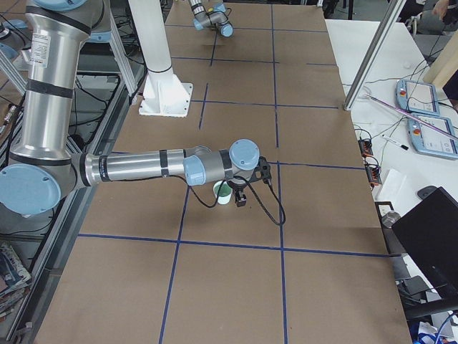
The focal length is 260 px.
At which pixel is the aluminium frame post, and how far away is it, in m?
(371, 61), 1.183 m
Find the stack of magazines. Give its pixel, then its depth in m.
(15, 279), 1.519 m
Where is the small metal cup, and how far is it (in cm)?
(389, 218), 108.8 cm
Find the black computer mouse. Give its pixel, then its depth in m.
(424, 192), 1.220 m
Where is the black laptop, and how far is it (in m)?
(427, 236), 0.841 m
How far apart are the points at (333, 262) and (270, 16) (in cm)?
187.1
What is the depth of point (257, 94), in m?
1.520
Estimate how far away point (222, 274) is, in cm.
95.4
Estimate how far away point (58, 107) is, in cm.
56.5
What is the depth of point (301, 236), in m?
1.034
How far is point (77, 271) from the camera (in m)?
0.959
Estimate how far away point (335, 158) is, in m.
1.259
